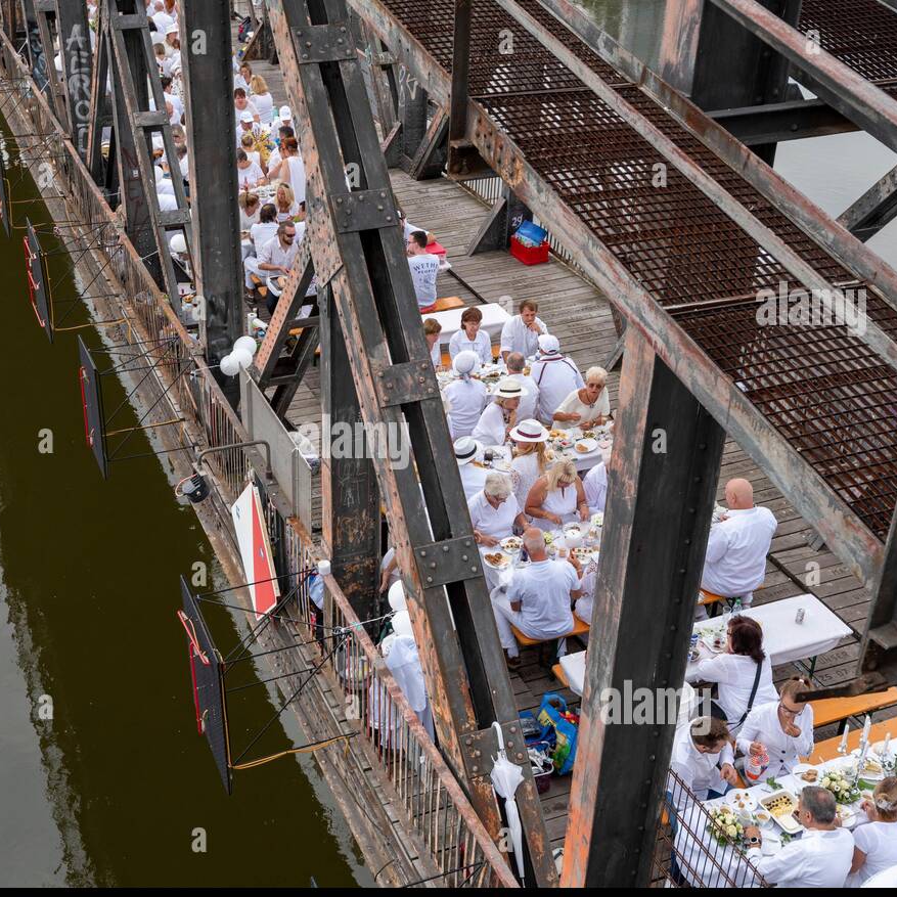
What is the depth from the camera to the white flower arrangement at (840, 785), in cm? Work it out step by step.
Edge pixels: (819, 782), (859, 782)
Real size across the view ≈ 21.3 cm
Size in pixels = 859 − 819 = 40 px
Focal length ≈ 1240 px
Depth = focal length × real size / size in pixels = 1240 × 21.3 / 40 = 660.3 cm
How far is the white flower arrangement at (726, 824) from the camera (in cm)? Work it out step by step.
Edge pixels: (726, 806), (726, 844)
Real size across the view ≈ 18.9 cm
Size in pixels = 844 − 806 = 38 px
Depth = focal length × real size / size in pixels = 1240 × 18.9 / 38 = 616.7 cm
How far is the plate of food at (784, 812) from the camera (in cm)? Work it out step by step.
Edge pixels: (773, 792), (801, 832)
Real size across the view ≈ 24.9 cm
Size in pixels = √((801 − 773)² + (832 − 792)²) = 49 px
Depth = focal length × real size / size in pixels = 1240 × 24.9 / 49 = 630.1 cm
